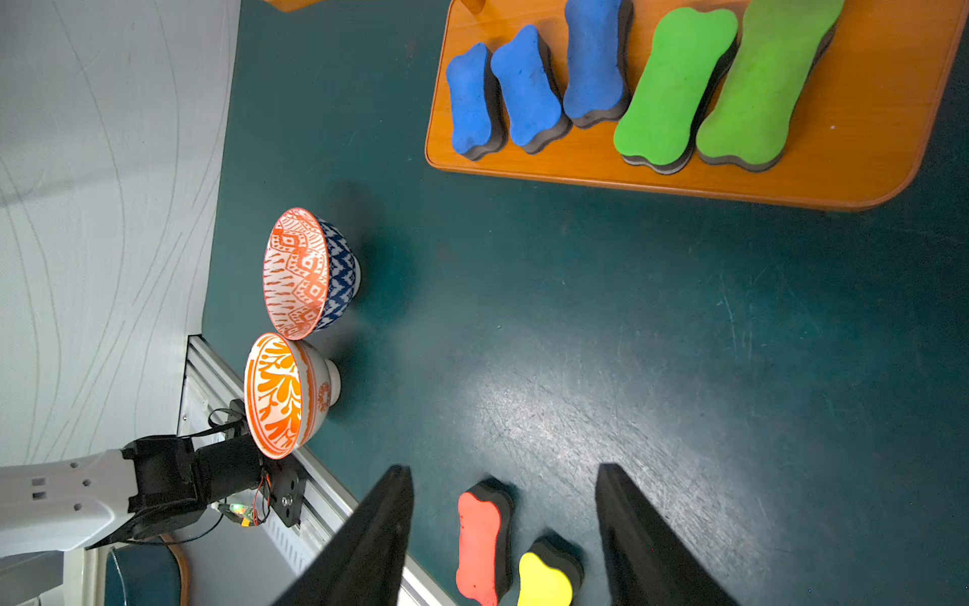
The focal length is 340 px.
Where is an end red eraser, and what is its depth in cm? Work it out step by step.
Position in the image: (482, 579)
Opposite edges: (460, 542), (508, 544)
Size in pixels = √((508 − 460)² + (544 − 542)²) = 48 px
Real size ≈ 3.6 cm
Distance from the camera = focal length × real size / size in pixels = 340 × 3.6 / 48 = 25.5 cm
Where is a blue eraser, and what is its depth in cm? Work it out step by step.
Position in the image: (523, 59)
Opposite edges: (514, 39), (545, 145)
Size in pixels = √((545 − 514)² + (145 − 39)²) = 110 px
Real size ≈ 7.1 cm
Distance from the camera = focal length × real size / size in pixels = 340 × 7.1 / 110 = 21.9 cm
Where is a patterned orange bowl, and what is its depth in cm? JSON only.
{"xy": [277, 394], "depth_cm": 37.2}
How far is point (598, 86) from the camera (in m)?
0.201
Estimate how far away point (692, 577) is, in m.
0.059
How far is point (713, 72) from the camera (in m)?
0.171
